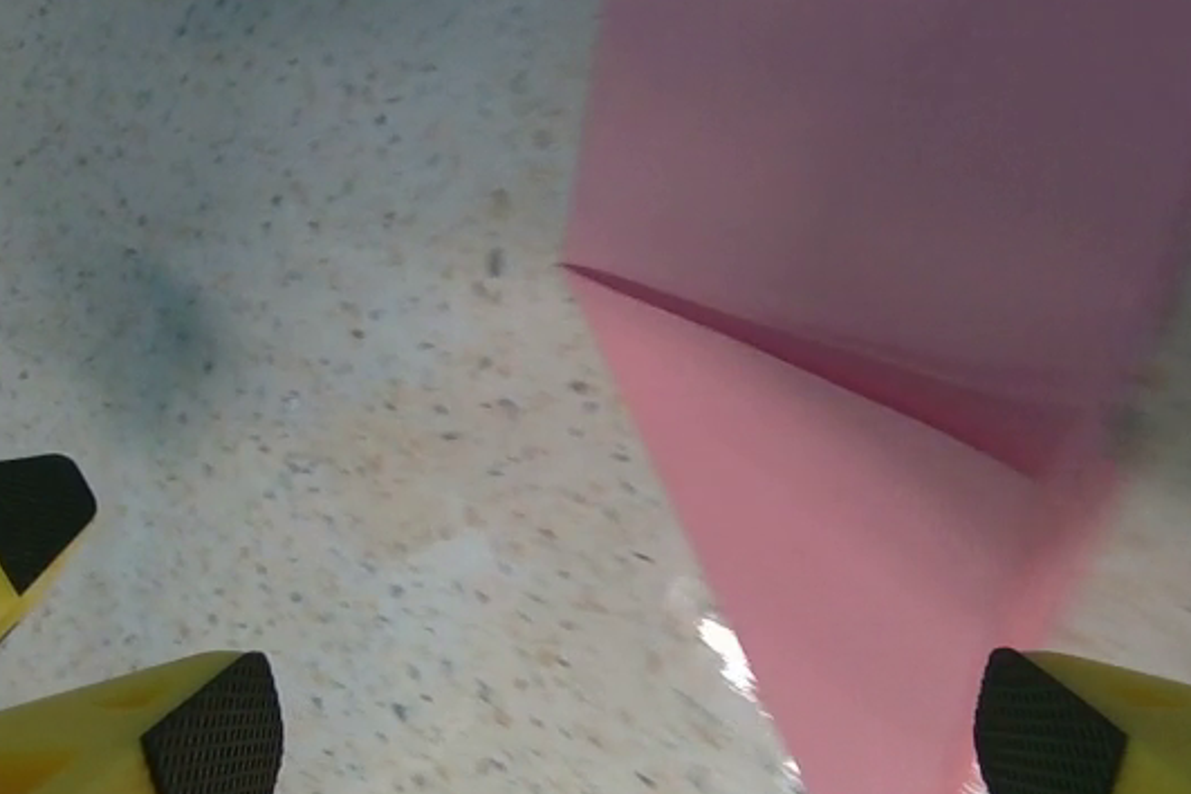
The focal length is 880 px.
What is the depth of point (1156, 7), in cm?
11.2
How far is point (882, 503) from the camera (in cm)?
13.8
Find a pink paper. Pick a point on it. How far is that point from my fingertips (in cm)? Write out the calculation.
Where the fingertips would meet: at (628, 696), depth ~ 9.3 cm
Pink paper: at (918, 63), depth ~ 12.7 cm
Forward = object depth - fingertip depth = 12.7 - 9.3 = 3.4 cm
Right of the fingertips ~ 4.3 cm
Down from the fingertips ~ -7.9 cm
Distance = sqrt(forward**2 + right**2 + down**2) = sqrt(3.4**2 + 4.3**2 + (-7.9)**2) = 9.6 cm
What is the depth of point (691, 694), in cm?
15.9
